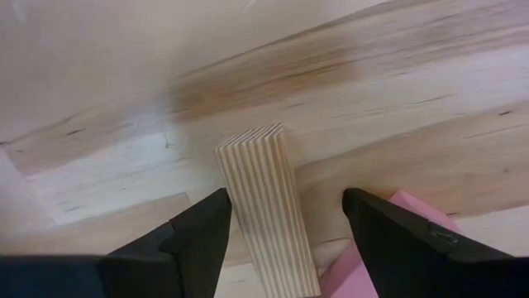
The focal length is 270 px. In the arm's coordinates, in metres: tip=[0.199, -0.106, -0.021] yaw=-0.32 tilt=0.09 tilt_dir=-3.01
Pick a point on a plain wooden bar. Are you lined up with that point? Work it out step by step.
Plain wooden bar: at (264, 210)
Going straight down, the gripper lands at: (291, 198)
Error right in the picture ≈ -0.010 m
Error up in the picture ≈ 0.002 m
Picture right, in the arm's axes = (cos(yaw), sin(yaw)) = (cos(-0.32), sin(-0.32)) = (0.949, -0.315)
Picture up, in the arm's axes = (-sin(yaw), cos(yaw)) = (0.315, 0.949)
Move = error right × picture right + error up × picture up = -0.010 × (0.949, -0.315) + 0.002 × (0.315, 0.949) = (-0.009, 0.005) m
New position = tip + move = (0.199, -0.106) + (-0.009, 0.005) = (0.190, -0.101) m
Length of the move = √((-0.009)² + 0.005²) = 0.010 m
Lined up (within 0.02 m)? 0.010 < 0.02, so yes
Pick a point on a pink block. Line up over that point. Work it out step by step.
Pink block: at (354, 279)
Going straight down, the gripper lands at: (291, 198)
Error right in the picture ≈ 0.025 m
Error up in the picture ≈ -0.027 m
Picture right, in the arm's axes = (cos(yaw), sin(yaw)) = (cos(-0.32), sin(-0.32)) = (0.949, -0.315)
Picture up, in the arm's axes = (-sin(yaw), cos(yaw)) = (0.315, 0.949)
Move = error right × picture right + error up × picture up = 0.025 × (0.949, -0.315) + (-0.027) × (0.315, 0.949) = (0.015, -0.033) m
New position = tip + move = (0.199, -0.106) + (0.015, -0.033) = (0.214, -0.139) m
Length of the move = √(0.015² + (-0.033)²) = 0.036 m
Lined up before moving (within 0.02 m)? 0.036 ≥ 0.02, so no
